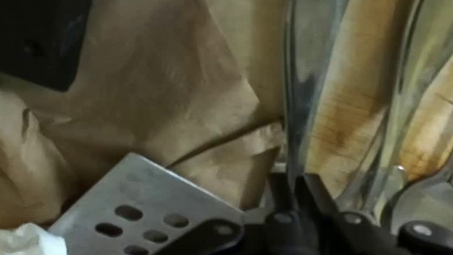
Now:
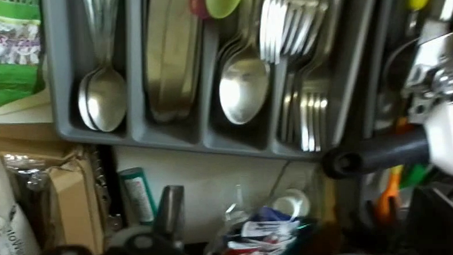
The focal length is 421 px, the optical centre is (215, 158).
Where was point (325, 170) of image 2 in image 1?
out of view
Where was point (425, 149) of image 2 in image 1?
out of view
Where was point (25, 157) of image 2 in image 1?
out of view
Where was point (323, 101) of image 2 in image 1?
out of view
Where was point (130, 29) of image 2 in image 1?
out of view
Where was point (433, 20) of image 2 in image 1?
out of view
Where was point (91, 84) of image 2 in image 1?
out of view
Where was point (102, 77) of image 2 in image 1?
out of view
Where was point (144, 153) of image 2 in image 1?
out of view
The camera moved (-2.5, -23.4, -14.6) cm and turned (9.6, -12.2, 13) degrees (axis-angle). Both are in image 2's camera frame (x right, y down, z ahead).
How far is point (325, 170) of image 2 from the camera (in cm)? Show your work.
Match in image 1: out of view, so can't triangulate
Estimated depth ~ 36.6 cm
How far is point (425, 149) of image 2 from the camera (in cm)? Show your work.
Match in image 1: out of view, so can't triangulate
Estimated depth ~ 36.3 cm
